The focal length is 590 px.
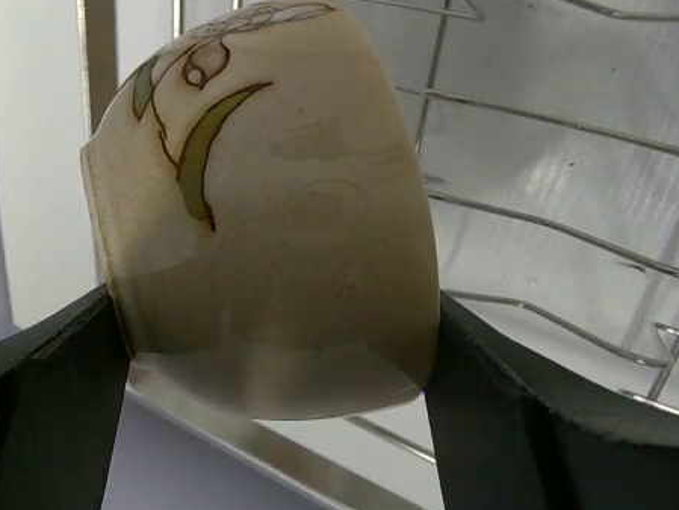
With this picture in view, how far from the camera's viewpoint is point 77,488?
4.27 inches

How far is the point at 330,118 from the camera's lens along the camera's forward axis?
111mm

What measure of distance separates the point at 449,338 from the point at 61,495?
3.03 inches

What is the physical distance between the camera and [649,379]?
0.26m

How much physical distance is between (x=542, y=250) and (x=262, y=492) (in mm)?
283

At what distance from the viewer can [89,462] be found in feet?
0.38

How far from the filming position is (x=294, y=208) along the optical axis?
11.0cm

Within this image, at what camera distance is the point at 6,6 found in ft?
1.09

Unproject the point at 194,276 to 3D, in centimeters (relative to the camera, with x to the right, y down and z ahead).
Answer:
(-2.8, 0.4, 11.2)

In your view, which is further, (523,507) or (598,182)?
(598,182)

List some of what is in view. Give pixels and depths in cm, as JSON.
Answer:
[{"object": "bowl", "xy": [277, 241], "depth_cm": 11.0}]

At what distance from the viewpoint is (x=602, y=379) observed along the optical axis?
26.6 cm

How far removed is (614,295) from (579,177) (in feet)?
0.17

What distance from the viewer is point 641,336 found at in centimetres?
25.1

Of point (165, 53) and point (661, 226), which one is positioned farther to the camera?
point (661, 226)

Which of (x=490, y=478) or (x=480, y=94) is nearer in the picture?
(x=490, y=478)

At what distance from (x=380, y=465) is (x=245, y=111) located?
11.14 inches

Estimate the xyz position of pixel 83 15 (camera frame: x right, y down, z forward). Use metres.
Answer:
(-0.074, -0.069, 0.164)
